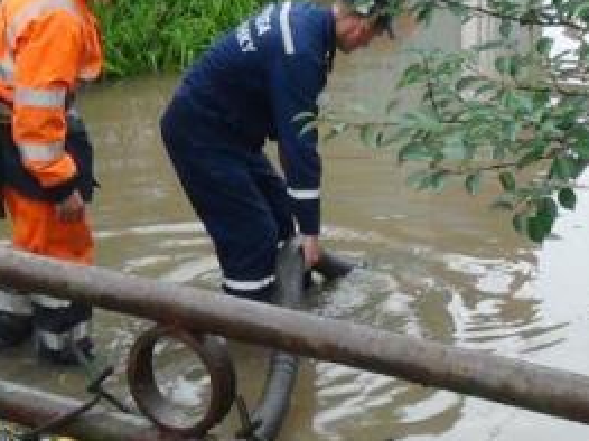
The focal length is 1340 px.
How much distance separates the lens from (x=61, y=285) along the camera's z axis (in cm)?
134

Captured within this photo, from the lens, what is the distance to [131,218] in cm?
675

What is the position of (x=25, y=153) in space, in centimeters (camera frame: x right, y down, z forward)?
(-91, -23, 452)

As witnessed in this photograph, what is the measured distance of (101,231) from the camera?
6533 mm

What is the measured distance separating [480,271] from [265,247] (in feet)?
3.92

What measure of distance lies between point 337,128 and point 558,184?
0.81 metres

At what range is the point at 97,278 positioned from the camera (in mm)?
1316

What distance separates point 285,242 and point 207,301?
425cm

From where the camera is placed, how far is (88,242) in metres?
4.90

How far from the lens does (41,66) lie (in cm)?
441

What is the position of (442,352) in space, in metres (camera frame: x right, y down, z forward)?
(0.12, 0.11, 1.14)

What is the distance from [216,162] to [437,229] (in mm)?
1705

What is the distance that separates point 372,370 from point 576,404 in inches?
7.4

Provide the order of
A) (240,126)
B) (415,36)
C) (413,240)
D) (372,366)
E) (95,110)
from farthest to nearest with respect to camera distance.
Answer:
(415,36) > (95,110) > (413,240) > (240,126) > (372,366)

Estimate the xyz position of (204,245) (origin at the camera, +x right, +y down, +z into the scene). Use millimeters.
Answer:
(-426, 117, 6375)

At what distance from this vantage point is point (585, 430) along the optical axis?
4487 mm

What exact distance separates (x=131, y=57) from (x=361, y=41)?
16.4 feet

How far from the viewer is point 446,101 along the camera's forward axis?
2.75 metres

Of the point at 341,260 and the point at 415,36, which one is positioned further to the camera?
the point at 415,36

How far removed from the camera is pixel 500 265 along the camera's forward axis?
19.9 ft

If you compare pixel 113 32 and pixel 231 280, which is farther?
pixel 113 32

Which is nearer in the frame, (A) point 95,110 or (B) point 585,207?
(B) point 585,207

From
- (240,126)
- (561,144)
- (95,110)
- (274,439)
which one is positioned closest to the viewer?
(561,144)
